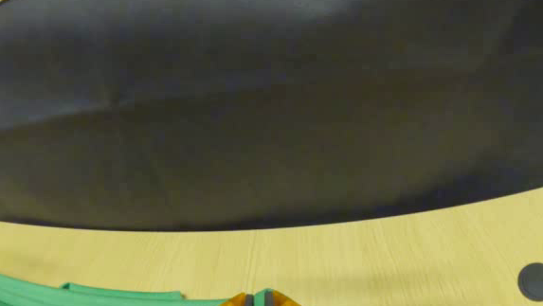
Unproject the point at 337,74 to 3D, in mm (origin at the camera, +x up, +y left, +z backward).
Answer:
(69, -52, -226)

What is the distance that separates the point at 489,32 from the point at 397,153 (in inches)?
6.27

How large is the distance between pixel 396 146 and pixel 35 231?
50.3 cm

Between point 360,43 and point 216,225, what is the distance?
10.23 inches

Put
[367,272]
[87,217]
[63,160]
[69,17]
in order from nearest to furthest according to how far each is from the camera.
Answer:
[69,17] < [367,272] < [63,160] < [87,217]

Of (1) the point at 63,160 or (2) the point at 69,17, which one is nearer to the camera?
(2) the point at 69,17

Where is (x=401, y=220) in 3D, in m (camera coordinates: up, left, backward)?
(-0.084, -0.145, -0.308)

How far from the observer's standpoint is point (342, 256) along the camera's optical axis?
27.8 centimetres

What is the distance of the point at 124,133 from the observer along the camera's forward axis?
26.0cm

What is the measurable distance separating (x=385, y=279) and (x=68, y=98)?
35.3 centimetres

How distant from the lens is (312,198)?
0.308m

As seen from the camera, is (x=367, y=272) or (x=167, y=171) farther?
(x=167, y=171)

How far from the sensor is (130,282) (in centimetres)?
26.7

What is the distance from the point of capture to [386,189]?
302 mm

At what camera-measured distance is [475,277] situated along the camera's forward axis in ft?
0.716

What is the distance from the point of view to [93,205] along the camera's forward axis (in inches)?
12.61

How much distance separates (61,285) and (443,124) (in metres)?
0.453

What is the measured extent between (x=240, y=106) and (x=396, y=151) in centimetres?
15.2

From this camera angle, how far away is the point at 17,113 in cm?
24.3

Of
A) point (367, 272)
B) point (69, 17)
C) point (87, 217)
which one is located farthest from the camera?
point (87, 217)

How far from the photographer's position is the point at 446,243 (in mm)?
265

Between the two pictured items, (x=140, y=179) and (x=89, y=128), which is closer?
(x=89, y=128)

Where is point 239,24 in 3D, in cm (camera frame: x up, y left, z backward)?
(10.7, 2.3, -20.4)
